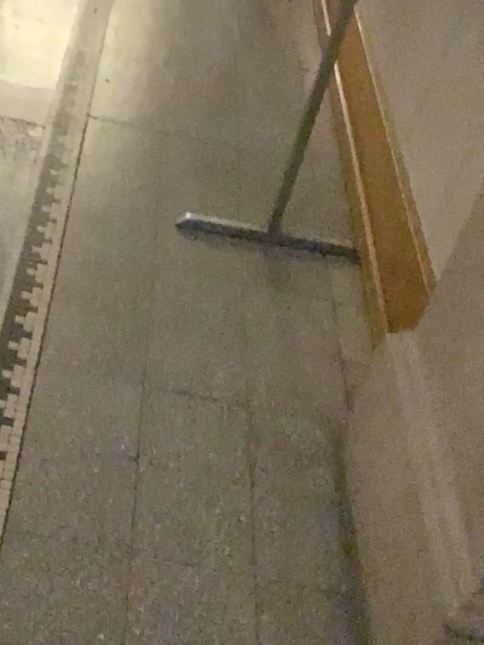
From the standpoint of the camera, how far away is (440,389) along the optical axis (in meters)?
1.78

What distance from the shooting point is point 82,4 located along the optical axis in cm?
339

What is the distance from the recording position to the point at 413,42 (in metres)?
2.80

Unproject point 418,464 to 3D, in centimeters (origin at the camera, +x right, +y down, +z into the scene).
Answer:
(26, 21, 177)

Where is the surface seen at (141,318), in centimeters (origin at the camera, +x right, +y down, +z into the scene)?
(-20, -1, 225)

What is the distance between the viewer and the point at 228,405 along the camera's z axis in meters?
2.12

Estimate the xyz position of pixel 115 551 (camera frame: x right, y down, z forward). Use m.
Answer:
(-0.20, 0.35, 1.78)

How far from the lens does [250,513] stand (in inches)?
75.7

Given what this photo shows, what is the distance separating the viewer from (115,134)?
281 centimetres

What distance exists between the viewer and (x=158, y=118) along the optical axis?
9.62 feet

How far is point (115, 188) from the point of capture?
2604mm

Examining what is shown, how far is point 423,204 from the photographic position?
2.47 metres
